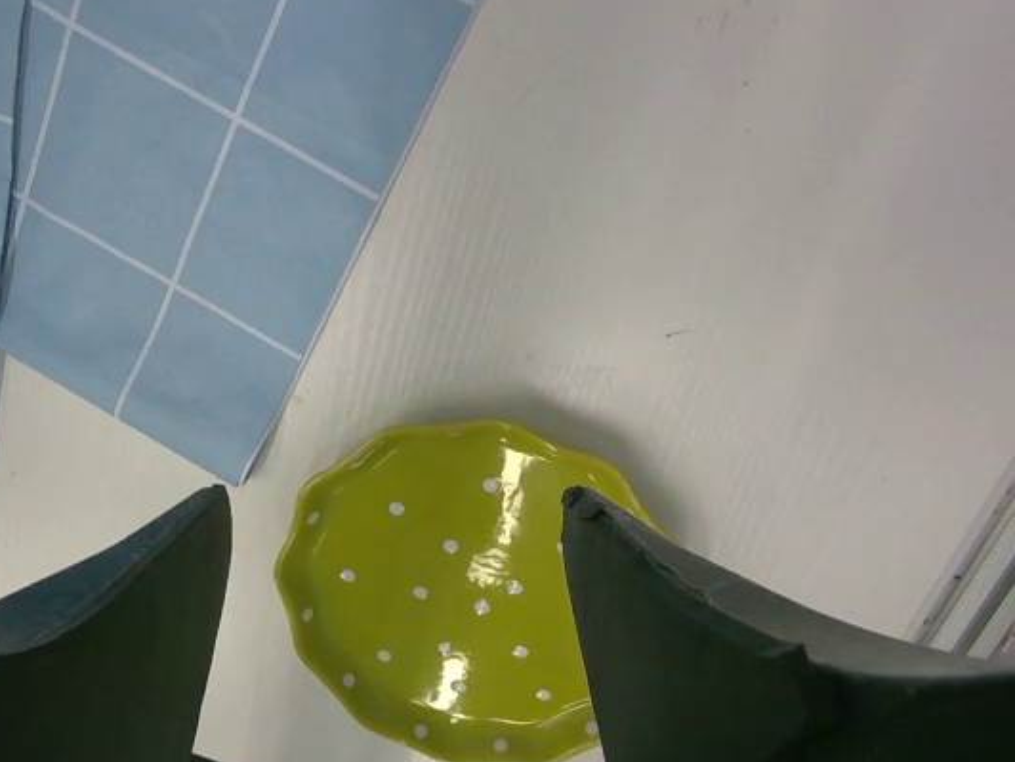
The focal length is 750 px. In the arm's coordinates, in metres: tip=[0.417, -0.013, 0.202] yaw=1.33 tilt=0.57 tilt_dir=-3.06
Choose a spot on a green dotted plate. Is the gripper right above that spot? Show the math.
Green dotted plate: at (418, 564)
Going straight down, the gripper lands at: (482, 306)
Gap right in the image ≈ -0.025 m
Gap up in the image ≈ -0.128 m
Image right, in the arm's axes = (cos(yaw), sin(yaw)) = (cos(1.33), sin(1.33)) = (0.238, 0.971)
Image up, in the arm's axes = (-sin(yaw), cos(yaw)) = (-0.971, 0.238)
Move = gap right × image right + gap up × image up = -0.025 × (0.238, 0.971) + (-0.128) × (-0.971, 0.238) = (0.118, -0.055) m
New position = tip + move = (0.417, -0.013) + (0.118, -0.055) = (0.535, -0.068) m
Length of the move = √(0.118² + (-0.055)²) = 0.130 m
Lined up (within 0.02 m)? 0.130 ≥ 0.02, so no
